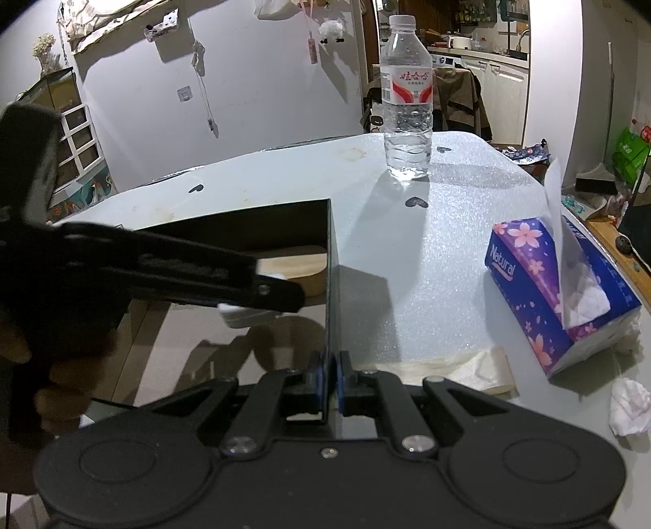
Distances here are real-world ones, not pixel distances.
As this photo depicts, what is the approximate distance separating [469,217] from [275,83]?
0.96m

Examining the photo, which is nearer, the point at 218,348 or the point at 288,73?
the point at 218,348

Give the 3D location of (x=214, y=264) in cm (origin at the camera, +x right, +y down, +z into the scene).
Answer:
(-4.5, -0.7, 11.0)

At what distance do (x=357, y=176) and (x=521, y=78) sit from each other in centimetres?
171.6

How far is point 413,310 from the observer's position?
0.23 m

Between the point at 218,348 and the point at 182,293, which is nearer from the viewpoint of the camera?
the point at 182,293

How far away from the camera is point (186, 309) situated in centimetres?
25.6

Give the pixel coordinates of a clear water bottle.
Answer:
(407, 106)

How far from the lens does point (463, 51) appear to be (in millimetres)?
1699

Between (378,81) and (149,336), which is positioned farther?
(378,81)

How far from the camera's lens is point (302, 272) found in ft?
0.78

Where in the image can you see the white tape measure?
(234, 311)

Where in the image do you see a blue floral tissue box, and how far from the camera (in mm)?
[553, 293], 158 mm

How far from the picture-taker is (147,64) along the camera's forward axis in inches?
29.99

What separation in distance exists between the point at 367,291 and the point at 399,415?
18.8cm

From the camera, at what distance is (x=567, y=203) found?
112.8 cm

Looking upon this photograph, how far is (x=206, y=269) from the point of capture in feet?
0.36

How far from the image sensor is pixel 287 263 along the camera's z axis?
0.25m

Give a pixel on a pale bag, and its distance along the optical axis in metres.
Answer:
(460, 368), 0.184 metres

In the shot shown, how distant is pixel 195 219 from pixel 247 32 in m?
0.98

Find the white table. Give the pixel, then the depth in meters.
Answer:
[427, 252], 0.277 meters

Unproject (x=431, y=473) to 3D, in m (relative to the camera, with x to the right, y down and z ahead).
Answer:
(0.018, 0.035, 0.046)
